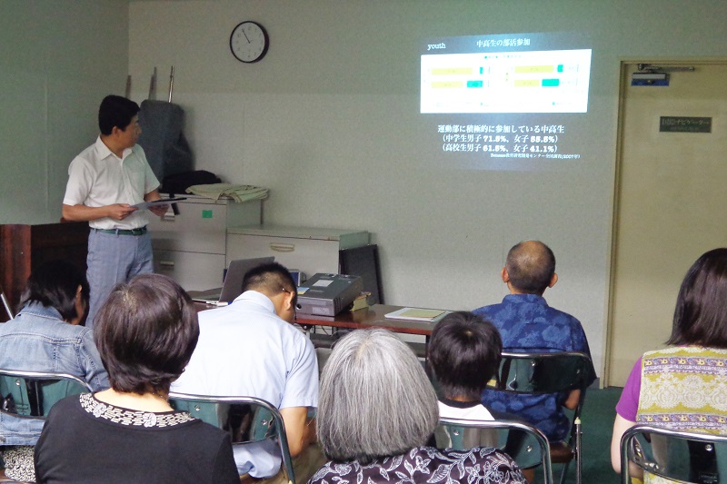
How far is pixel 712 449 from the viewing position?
1570 millimetres

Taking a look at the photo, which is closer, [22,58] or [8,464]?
[8,464]

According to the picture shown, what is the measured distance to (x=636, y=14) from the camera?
4.69 m

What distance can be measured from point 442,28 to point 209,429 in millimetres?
4326

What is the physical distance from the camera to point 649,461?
170 cm

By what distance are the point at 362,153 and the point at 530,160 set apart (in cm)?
122

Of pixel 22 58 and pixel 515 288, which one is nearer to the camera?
pixel 515 288

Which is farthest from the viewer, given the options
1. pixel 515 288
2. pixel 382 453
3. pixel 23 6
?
pixel 23 6

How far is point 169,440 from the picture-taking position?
1311 millimetres

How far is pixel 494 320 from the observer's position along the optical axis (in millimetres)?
2621

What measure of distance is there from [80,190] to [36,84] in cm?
160

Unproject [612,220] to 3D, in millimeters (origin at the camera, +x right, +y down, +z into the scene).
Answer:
(1629, -142, 4852)

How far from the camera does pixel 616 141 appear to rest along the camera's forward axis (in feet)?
15.7

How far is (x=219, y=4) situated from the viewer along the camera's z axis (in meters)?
5.77

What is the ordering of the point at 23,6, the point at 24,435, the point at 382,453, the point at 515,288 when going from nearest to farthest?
1. the point at 382,453
2. the point at 24,435
3. the point at 515,288
4. the point at 23,6

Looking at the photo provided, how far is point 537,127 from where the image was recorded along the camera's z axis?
4977 millimetres

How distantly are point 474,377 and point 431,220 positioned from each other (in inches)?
137

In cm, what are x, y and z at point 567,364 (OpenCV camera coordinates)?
(66, 40, 239)

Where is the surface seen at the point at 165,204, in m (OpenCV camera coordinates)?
(-1.12, -0.21, 4.23)

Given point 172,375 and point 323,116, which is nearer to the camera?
point 172,375

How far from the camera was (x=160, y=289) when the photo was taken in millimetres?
1433

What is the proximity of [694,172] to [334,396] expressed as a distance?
4043 millimetres

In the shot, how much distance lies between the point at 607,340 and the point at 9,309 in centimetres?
369
